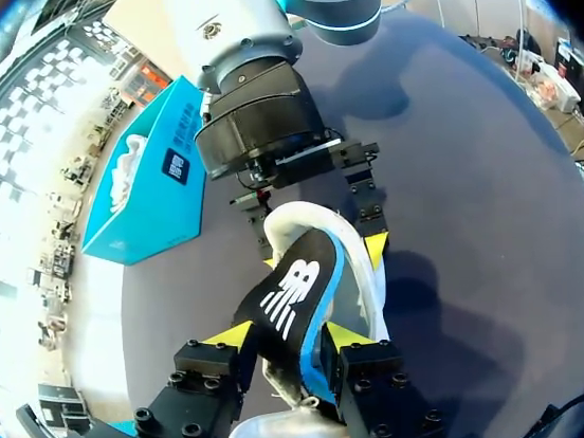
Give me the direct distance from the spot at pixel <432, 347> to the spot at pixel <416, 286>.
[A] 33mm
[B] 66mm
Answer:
[B] 66mm
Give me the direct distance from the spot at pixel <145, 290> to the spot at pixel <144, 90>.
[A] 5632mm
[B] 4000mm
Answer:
[B] 4000mm
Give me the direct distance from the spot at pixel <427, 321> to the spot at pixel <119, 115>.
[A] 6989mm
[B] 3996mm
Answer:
[A] 6989mm
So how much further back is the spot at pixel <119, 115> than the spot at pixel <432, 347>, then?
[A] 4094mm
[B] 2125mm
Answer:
[A] 4094mm
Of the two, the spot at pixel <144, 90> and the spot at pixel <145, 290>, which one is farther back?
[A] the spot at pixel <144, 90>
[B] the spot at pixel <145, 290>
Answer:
[A] the spot at pixel <144, 90>
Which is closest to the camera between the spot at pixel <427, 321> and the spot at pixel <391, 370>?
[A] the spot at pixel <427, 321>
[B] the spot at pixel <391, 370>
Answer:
[B] the spot at pixel <391, 370>
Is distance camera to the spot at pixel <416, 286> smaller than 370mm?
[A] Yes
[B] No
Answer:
[A] Yes
